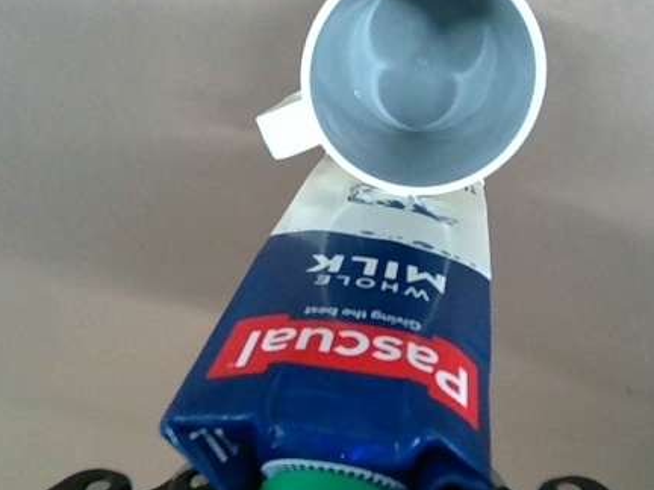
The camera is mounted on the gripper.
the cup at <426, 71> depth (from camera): 25.7 cm.
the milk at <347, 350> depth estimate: 11.1 cm.
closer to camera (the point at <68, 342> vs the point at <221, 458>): The point at <221, 458>.
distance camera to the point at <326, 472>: 9.7 cm.
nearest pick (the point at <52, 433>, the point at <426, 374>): The point at <426, 374>.
